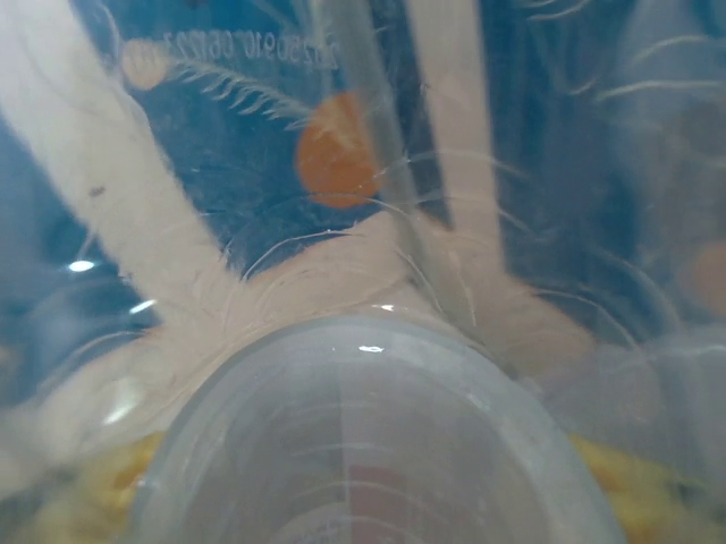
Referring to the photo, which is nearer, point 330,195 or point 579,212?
point 579,212

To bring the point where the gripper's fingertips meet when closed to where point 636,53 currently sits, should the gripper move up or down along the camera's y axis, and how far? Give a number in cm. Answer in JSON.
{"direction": "up", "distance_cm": 15.5}

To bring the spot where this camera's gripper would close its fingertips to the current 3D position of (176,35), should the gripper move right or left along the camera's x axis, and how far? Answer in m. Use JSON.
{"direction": "left", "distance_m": 0.203}

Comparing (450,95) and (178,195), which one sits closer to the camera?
(450,95)

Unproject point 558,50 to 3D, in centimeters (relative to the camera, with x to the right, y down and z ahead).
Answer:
(13.1, -14.7, 29.2)

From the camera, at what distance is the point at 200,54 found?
0.500 meters

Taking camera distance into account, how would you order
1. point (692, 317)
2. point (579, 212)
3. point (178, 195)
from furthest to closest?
point (178, 195) → point (579, 212) → point (692, 317)

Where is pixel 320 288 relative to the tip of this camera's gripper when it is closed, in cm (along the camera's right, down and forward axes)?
(-6.7, -0.7, 62.9)

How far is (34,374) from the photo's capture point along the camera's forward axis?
0.593 metres

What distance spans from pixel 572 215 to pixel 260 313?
0.484 m

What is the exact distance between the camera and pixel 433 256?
0.694 meters

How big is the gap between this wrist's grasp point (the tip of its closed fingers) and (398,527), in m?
0.019

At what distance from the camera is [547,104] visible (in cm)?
32.6

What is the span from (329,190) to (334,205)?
0.080 feet

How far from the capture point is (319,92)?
0.575 m

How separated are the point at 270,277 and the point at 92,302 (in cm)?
23.8

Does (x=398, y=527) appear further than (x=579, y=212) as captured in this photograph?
No

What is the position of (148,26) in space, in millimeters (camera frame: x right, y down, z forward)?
(-226, -261, 469)

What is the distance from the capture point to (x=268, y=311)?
702 mm

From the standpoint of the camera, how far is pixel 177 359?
67.7cm

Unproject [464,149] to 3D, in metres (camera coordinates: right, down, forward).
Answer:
(0.109, -0.129, 0.466)

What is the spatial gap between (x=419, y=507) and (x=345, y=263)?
2.093 ft

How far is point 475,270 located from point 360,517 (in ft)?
1.716

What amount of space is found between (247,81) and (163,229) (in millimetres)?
216

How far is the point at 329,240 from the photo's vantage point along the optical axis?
2.257 feet

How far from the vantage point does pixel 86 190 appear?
51.9 centimetres

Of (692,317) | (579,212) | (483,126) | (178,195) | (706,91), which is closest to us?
(706,91)
